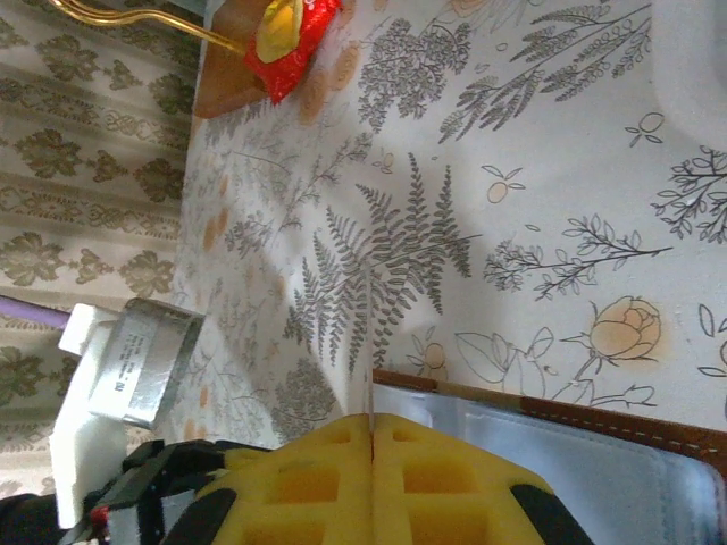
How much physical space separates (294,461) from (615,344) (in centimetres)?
9.4

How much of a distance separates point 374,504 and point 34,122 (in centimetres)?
71.1

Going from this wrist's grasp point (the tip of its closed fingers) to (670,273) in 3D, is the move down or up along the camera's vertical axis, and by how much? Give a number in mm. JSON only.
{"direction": "up", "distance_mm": 35}

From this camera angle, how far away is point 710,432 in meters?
0.10

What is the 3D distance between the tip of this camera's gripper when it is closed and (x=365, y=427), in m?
0.01

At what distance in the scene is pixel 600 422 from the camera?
0.12 m

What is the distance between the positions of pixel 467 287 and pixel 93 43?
0.71m

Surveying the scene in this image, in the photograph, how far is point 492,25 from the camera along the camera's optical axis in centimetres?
17.5

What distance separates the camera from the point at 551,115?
0.483ft

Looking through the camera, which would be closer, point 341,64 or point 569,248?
point 569,248

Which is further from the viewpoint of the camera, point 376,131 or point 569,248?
point 376,131

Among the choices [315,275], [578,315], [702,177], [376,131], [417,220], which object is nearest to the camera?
[702,177]

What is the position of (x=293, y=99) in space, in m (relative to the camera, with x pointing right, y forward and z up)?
(-0.054, 0.329, 0.129)

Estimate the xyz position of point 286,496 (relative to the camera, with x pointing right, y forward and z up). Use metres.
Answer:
(-0.013, 0.073, -0.037)

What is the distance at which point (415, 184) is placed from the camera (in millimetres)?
200

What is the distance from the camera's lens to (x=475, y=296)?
0.16 meters

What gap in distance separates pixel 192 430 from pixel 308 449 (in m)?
0.39

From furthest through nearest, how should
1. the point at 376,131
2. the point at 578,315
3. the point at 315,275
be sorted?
the point at 315,275
the point at 376,131
the point at 578,315

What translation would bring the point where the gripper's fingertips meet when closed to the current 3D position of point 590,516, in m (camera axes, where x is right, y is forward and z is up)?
(0.055, 0.017, -0.026)

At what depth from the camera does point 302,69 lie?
30.6 centimetres

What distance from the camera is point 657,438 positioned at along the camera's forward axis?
0.342 feet

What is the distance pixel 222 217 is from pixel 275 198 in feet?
0.42

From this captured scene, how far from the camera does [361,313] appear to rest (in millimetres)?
219

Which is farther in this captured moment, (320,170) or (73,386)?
(320,170)

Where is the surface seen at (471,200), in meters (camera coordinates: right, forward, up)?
(0.041, 0.171, 0.028)

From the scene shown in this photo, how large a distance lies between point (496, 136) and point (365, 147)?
91 mm

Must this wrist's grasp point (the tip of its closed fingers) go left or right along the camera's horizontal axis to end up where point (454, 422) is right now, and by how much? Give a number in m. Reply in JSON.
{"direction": "right", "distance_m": 0.029}
